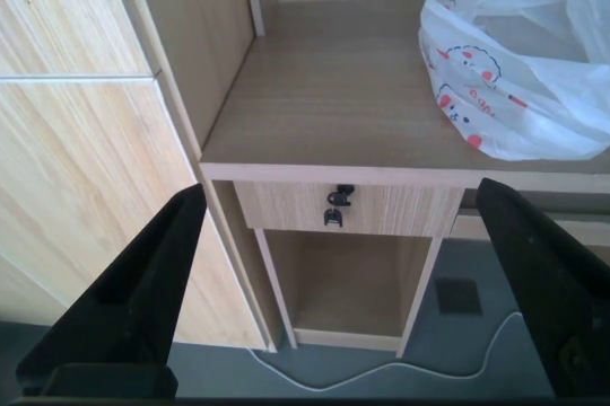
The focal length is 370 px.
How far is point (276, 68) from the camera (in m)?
0.566
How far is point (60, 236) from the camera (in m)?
0.609
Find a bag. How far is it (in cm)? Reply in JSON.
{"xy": [545, 69], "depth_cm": 34.7}
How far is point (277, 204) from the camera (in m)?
0.507
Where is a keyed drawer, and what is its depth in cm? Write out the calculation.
Pixel: (391, 210)
Endpoints: (241, 204), (455, 212)
Span in pixels = √((455 - 241)² + (212 - 204)²) = 214 px
True span ≈ 28.8 cm
Distance = focal length · true span / span in pixels = 370 · 28.8 / 214 = 49.8 cm
